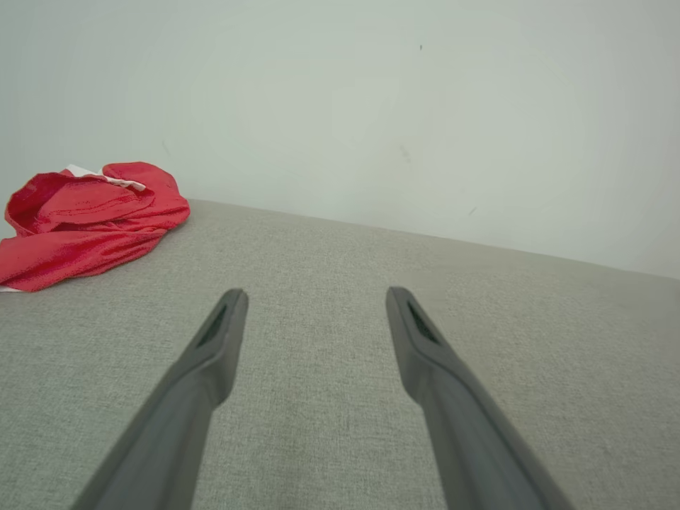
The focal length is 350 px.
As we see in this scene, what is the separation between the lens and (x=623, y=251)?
0.757 m

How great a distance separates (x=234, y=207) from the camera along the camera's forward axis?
464mm

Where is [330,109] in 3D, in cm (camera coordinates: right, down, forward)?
(-1.6, -24.9, 59.3)

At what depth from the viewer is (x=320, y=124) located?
60.3 cm

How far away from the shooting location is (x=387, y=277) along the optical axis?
1.174ft

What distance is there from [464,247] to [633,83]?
1.484ft

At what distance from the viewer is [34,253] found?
0.261 m

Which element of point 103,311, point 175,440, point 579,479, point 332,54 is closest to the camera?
point 175,440

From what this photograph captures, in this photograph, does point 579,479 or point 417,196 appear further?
point 417,196

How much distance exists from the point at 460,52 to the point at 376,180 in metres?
0.243

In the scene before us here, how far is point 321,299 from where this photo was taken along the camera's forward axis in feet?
1.009

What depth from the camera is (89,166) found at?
2.049ft

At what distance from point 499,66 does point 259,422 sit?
630mm

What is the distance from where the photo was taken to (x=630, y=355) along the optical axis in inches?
12.88

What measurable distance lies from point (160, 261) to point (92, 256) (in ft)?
0.185

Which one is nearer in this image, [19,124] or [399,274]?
[399,274]

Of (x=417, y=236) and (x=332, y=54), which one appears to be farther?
(x=332, y=54)

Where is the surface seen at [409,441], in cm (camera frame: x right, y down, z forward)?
(4.1, 11.1, 21.5)

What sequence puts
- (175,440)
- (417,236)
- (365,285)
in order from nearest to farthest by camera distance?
1. (175,440)
2. (365,285)
3. (417,236)

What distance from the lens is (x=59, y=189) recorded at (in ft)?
1.007

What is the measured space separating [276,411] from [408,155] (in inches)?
20.91

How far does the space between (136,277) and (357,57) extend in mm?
477

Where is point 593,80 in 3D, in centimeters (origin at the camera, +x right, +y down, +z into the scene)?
(42.2, -29.0, 59.6)
